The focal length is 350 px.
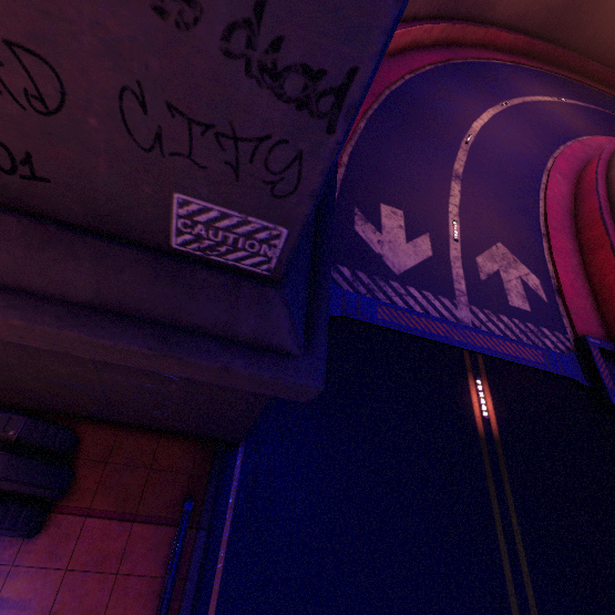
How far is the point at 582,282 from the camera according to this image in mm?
14689

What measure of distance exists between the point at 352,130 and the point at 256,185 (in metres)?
14.4

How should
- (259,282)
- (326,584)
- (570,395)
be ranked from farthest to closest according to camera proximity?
(570,395), (326,584), (259,282)

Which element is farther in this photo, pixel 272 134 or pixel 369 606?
pixel 369 606

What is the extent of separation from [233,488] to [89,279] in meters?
4.96

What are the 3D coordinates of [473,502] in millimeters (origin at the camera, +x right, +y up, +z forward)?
(3798, -4469, 7905)

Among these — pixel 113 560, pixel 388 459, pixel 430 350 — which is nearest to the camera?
pixel 113 560

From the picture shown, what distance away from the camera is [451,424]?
8.86 metres

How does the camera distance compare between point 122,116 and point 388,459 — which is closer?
point 122,116

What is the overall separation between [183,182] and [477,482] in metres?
9.01

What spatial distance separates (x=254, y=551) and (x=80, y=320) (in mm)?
5197

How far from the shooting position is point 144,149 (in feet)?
7.91

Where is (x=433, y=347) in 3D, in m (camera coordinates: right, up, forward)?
(3.62, -1.17, 10.12)

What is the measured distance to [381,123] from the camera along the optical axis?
1671cm

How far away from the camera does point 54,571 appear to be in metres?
4.99

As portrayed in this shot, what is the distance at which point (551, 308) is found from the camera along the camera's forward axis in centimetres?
1315

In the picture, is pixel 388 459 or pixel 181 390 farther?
pixel 388 459

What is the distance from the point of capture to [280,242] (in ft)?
9.78

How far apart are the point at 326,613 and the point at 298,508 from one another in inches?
66.4

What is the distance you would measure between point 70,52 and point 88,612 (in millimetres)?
6661

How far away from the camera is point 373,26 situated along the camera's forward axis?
1.79 meters

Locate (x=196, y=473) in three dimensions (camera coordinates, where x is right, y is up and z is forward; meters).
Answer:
(-2.00, -3.01, 6.26)

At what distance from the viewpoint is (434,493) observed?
25.3 feet
